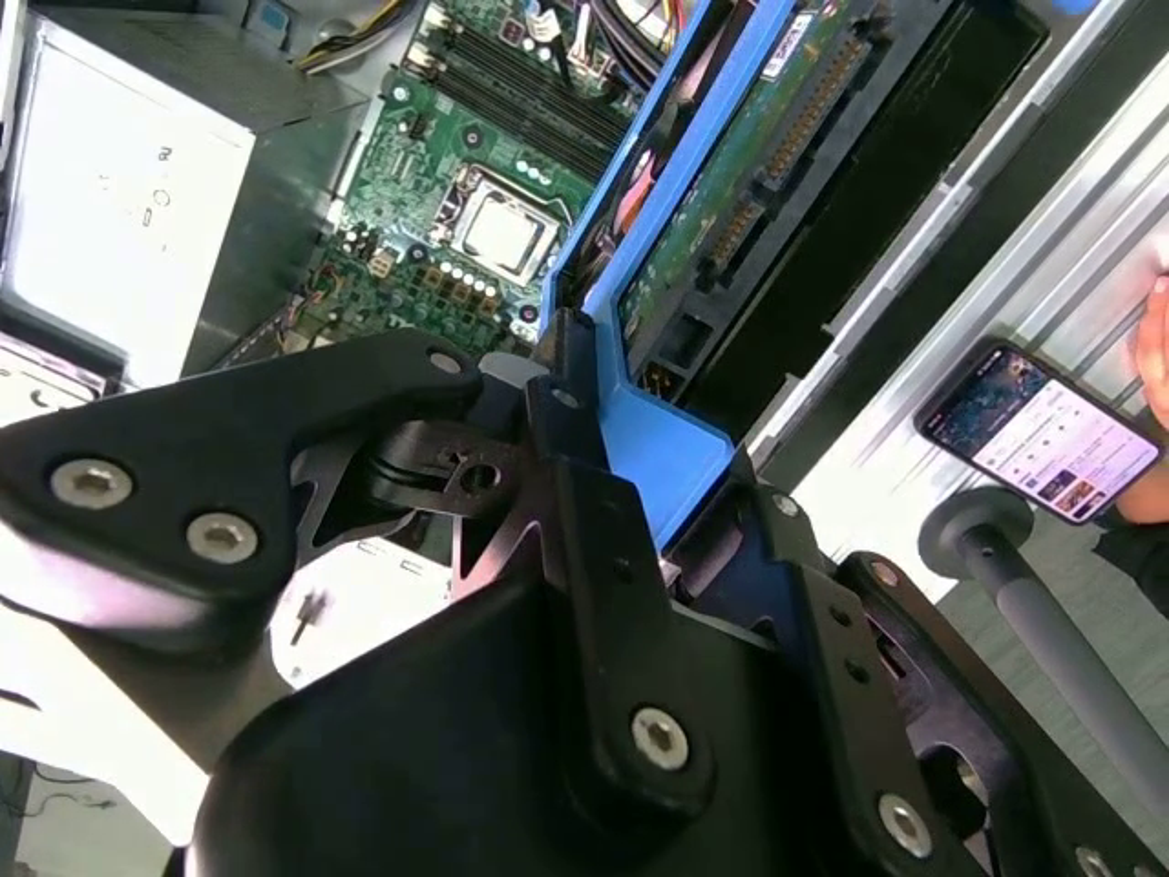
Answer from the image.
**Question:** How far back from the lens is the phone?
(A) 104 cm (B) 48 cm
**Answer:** (B) 48 cm

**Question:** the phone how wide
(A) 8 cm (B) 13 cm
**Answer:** (A) 8 cm

